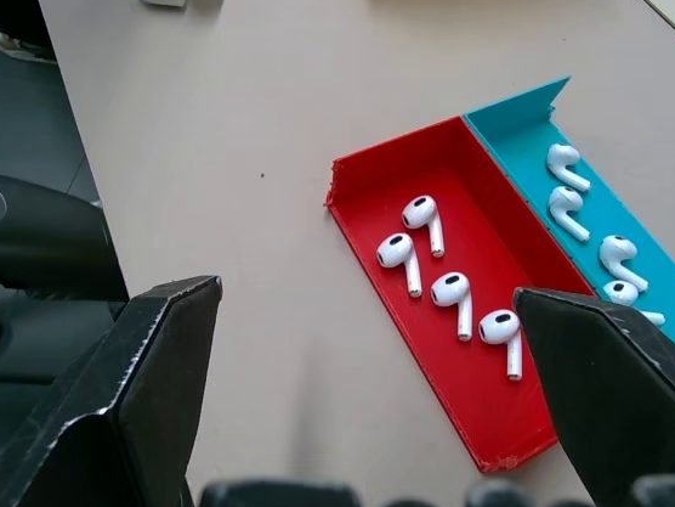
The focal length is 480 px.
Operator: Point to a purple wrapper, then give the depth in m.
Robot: No purple wrapper in view.
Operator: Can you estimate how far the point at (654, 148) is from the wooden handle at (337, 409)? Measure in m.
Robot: No wooden handle visible.
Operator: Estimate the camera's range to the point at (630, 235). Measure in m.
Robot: 0.251 metres.
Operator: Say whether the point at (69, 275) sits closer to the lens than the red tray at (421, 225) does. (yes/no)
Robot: No.
